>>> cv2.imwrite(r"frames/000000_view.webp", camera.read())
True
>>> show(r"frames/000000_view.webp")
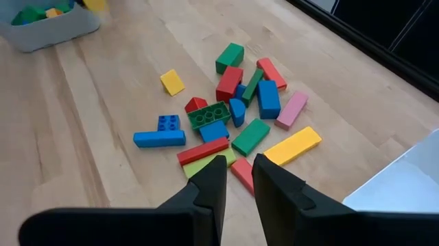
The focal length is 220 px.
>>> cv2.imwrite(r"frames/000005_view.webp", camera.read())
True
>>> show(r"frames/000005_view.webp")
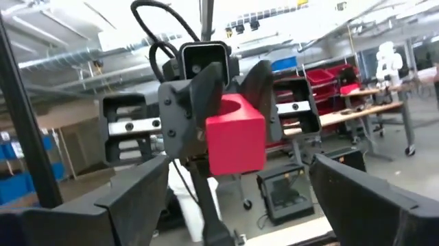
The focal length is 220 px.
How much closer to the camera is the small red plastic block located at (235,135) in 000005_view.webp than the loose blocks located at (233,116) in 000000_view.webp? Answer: 237 mm
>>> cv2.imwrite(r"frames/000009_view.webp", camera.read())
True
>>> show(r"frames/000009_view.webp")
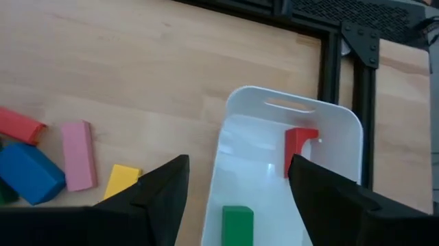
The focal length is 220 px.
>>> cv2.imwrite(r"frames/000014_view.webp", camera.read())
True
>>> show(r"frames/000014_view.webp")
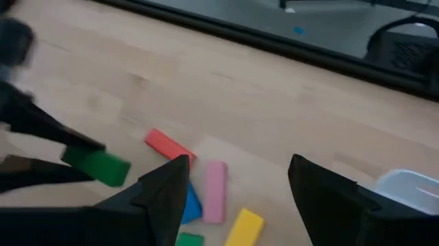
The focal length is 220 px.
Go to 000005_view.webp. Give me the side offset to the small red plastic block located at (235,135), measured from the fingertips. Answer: left: 3 mm
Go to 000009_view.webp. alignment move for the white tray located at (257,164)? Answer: right: 35 mm; down: 90 mm
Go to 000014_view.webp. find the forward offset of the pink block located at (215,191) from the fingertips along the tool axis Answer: 135 mm
